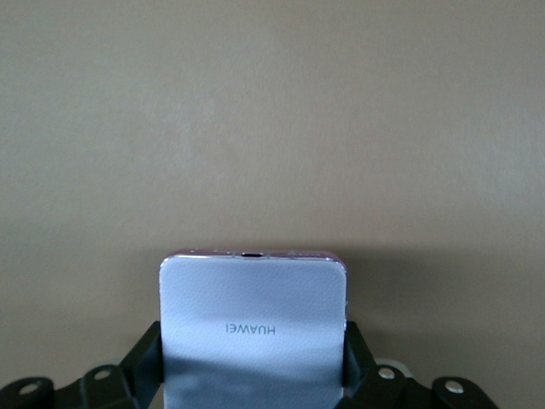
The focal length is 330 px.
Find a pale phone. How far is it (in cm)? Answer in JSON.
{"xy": [254, 319], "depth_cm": 13.0}
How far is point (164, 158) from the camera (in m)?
0.17
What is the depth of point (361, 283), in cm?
17.0
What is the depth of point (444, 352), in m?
0.17
